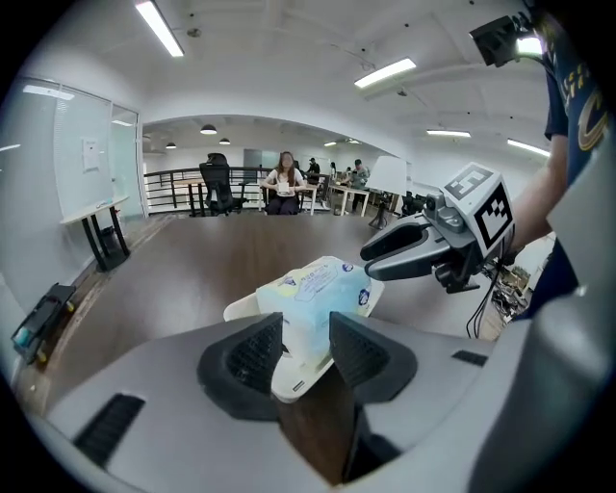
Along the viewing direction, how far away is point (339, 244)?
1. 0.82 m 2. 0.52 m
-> 2. 0.52 m
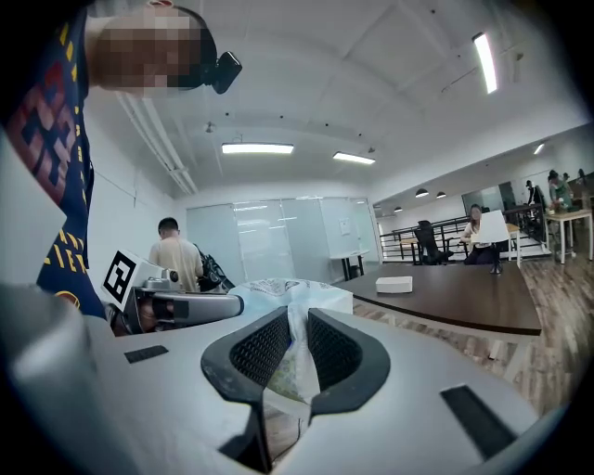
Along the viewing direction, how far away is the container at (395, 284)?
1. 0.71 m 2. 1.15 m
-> 1. 0.71 m
